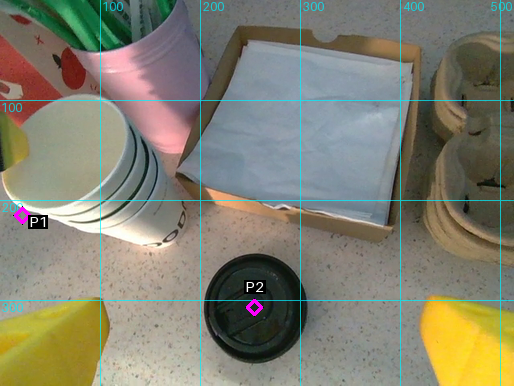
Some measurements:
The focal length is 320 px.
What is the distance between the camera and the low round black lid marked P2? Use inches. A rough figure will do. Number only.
10

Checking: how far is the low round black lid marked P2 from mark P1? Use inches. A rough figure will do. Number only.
13

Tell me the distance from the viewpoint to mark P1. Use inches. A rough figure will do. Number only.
15

